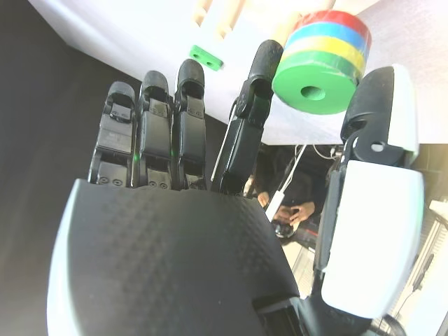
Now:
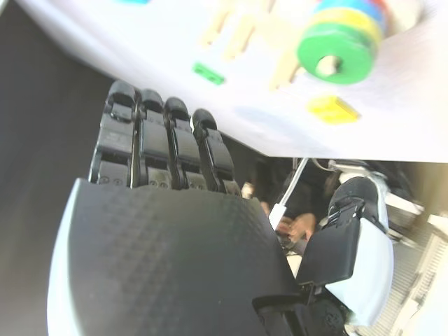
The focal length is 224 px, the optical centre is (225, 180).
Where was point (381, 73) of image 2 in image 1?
[379, 49]
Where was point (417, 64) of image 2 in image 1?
[414, 39]
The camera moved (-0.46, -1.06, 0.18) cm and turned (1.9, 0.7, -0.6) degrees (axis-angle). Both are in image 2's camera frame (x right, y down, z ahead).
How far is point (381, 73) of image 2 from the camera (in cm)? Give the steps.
In image 1: (379, 49)
Lens distortion: too large to triangulate
Depth ≈ 17.4 cm
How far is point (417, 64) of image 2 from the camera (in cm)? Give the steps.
In image 1: (414, 39)
Lens distortion: too large to triangulate
Depth ≈ 15.0 cm
